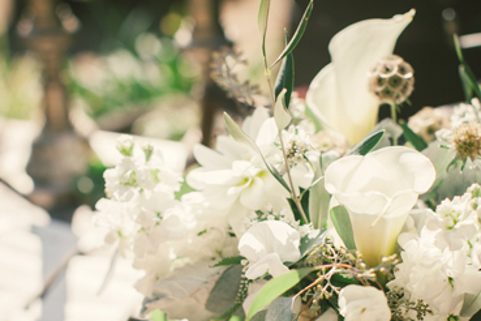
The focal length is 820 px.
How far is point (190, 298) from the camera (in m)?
0.467
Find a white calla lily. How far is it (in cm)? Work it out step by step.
Location: (352, 76)
Edge pixels: (330, 128), (378, 20)
Size in the image = √((378 - 330)² + (128 - 20)²) = 118 px
True size ≈ 7.3 cm
Distance = focal length · true size / size in the image = 820 · 7.3 / 118 = 50.7 cm
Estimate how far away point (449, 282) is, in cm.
41.0
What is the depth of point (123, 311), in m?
0.745
